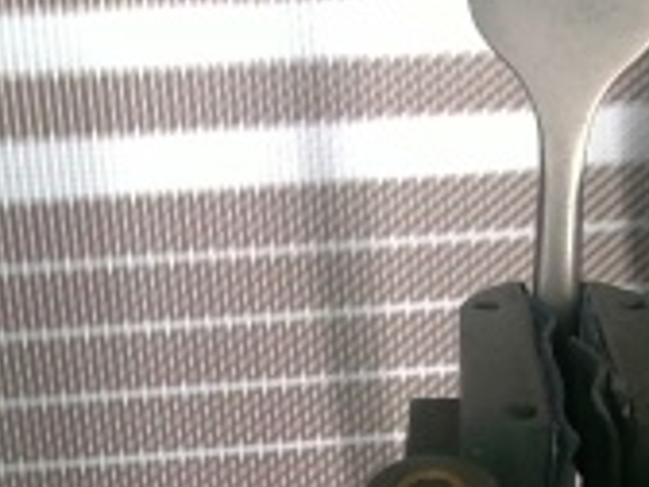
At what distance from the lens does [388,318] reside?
165mm

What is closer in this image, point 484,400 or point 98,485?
point 484,400

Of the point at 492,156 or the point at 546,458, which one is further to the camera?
the point at 492,156

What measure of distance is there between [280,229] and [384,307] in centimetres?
2.5

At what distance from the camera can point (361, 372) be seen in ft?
0.547

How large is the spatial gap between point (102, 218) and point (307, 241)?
0.038 meters

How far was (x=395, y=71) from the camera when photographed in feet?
0.527

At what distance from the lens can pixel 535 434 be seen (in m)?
0.074

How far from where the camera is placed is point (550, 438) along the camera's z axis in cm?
7.4

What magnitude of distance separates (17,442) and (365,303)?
7.2 centimetres

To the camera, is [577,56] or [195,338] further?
[195,338]

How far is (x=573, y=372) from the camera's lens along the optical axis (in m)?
0.095

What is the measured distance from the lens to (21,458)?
174mm

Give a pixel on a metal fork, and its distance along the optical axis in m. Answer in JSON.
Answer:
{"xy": [581, 13], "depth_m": 0.096}

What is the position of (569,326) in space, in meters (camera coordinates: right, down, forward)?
(0.031, 0.010, 0.103)

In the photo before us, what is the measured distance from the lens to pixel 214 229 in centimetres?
16.6

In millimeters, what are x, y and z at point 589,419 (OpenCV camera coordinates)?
(28, 19, 85)

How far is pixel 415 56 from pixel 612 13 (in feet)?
0.224

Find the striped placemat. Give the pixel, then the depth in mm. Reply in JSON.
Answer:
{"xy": [198, 226], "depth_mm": 166}
